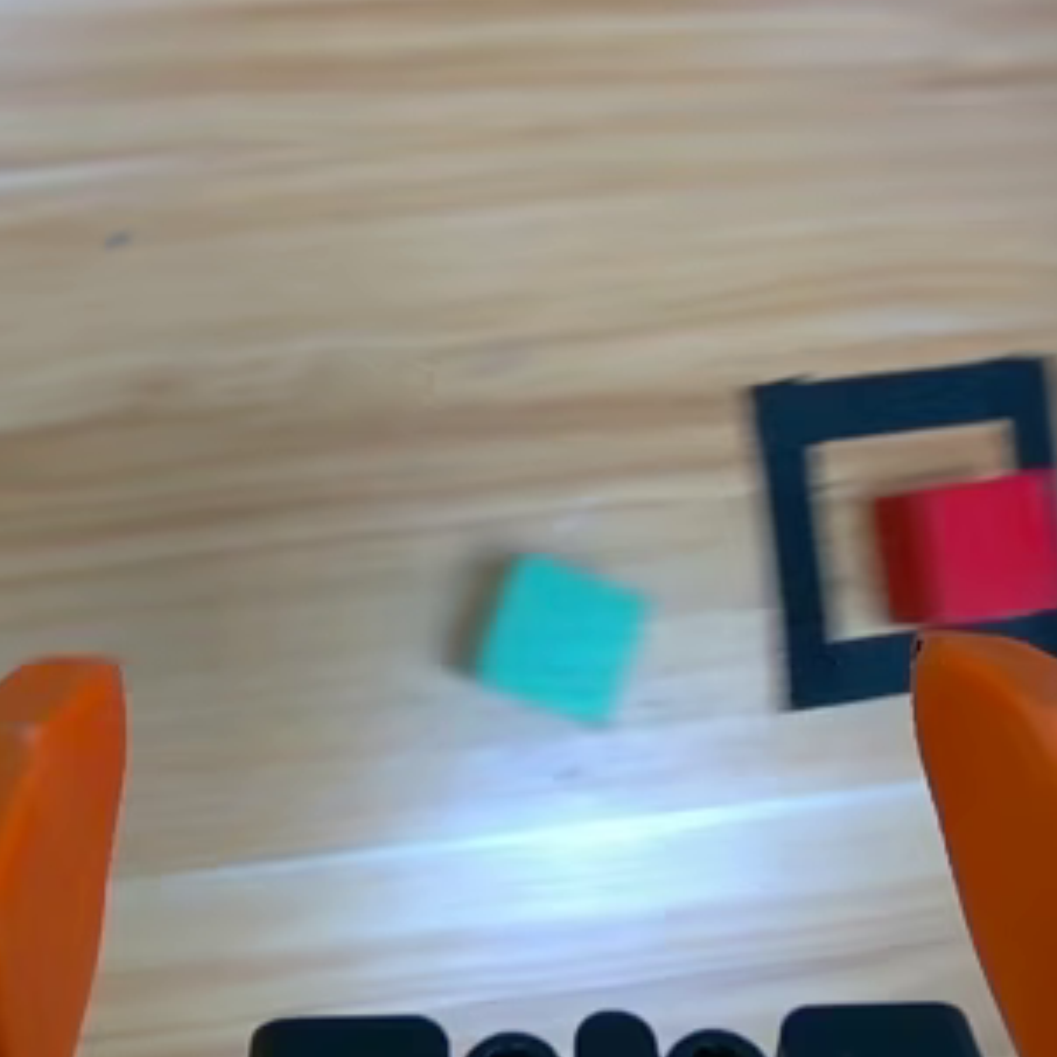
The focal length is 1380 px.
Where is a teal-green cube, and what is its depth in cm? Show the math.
Pixel: (561, 635)
Edge pixels: (490, 612), (632, 663)
Apparent size = √((632 - 490)² + (663 - 612)²) = 151 px
Real size ≈ 4.2 cm
Depth = focal length × real size / apparent size = 1380 × 4.2 / 151 = 38.4 cm
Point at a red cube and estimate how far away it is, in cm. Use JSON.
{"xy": [974, 547], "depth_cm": 39.7}
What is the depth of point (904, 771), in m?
0.436
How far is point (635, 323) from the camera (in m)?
0.432
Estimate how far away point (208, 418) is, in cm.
42.3
